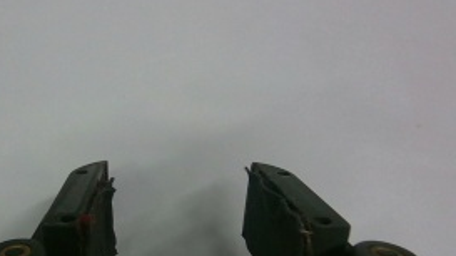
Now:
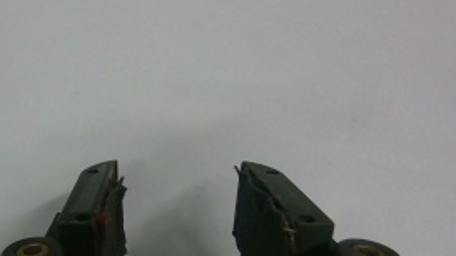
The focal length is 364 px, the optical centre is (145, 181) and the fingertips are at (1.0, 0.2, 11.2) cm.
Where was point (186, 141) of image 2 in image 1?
[203, 143]
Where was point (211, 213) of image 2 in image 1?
[227, 214]
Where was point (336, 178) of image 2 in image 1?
[372, 183]
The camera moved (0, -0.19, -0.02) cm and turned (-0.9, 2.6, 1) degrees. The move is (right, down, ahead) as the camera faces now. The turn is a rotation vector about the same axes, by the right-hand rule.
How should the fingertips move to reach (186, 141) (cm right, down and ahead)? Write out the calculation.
Same point in image 1: (203, 143)
Lens distortion: small
Without the rotation = (203, 143) rotated by (0.9, -2.6, -1) degrees = (186, 137)
Shift in y = 137 - 141 = -4 px, too small to triangulate
Estimated depth ≈ 13.8 cm
Right of the camera = (x - centre x) × depth / focal length = (186 - 145) × 13.8 / 364 = 1.6 cm
Down from the camera = (y - centre y) × depth / focal length = (141 - 181) × 13.8 / 364 = -1.5 cm
Offset = (right, down, depth) - fingertips = (1.6, -1.5, 13.8) - (1.0, 0.2, 11.2) = (0.6, -1.7, 2.6) cm
Between the fingers? no
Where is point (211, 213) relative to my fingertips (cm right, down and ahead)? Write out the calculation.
Same point in image 1: (227, 214)
Lens distortion: small
Without the rotation = (227, 214) rotated by (0.9, -2.6, -1) degrees = (210, 207)
Shift in y = 207 - 213 = -6 px, too small to triangulate
Estimated depth ≈ 12.5 cm
Right of the camera = (x - centre x) × depth / focal length = (211 - 145) × 12.5 / 364 = 2.3 cm
Down from the camera = (y - centre y) × depth / focal length = (213 - 181) × 12.5 / 364 = 1.1 cm
Offset = (right, down, depth) - fingertips = (2.3, 1.1, 12.5) - (1.0, 0.2, 11.2) = (1.3, 0.9, 1.3) cm
Between the fingers? maybe
